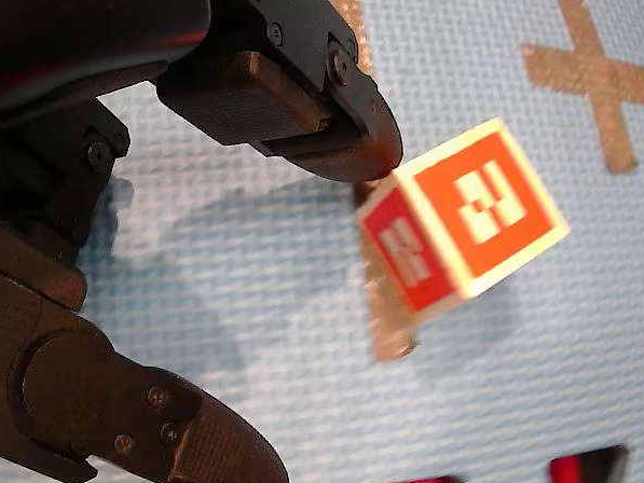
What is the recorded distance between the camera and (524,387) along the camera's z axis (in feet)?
0.810

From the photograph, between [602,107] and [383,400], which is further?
[602,107]

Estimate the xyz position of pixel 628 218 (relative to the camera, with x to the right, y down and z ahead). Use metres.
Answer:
(0.127, -0.011, 0.274)

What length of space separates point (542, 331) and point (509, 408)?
31 mm

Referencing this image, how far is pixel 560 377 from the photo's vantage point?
0.251 meters

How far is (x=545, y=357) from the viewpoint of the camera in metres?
0.251

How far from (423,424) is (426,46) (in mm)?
140

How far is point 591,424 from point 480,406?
50 millimetres

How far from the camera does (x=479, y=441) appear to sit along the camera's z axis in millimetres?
239

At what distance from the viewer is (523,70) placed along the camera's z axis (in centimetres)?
27.7

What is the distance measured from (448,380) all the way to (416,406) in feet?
0.048

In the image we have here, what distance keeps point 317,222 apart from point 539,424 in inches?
4.24

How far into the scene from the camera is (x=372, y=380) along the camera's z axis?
0.235 meters

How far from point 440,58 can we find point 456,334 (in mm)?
105

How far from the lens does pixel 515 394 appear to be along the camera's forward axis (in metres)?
0.245

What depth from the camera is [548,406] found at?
0.812 ft

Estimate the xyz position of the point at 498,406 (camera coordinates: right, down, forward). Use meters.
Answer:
(0.062, 0.057, 0.243)

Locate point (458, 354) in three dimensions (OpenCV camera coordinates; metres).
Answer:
(0.047, 0.038, 0.244)

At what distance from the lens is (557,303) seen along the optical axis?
0.843ft
